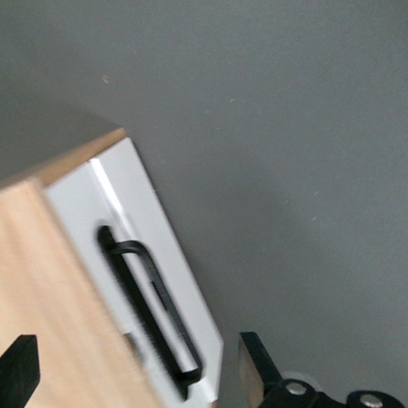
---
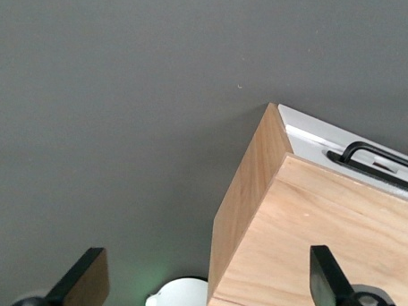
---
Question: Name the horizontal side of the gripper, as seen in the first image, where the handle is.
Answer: Left.

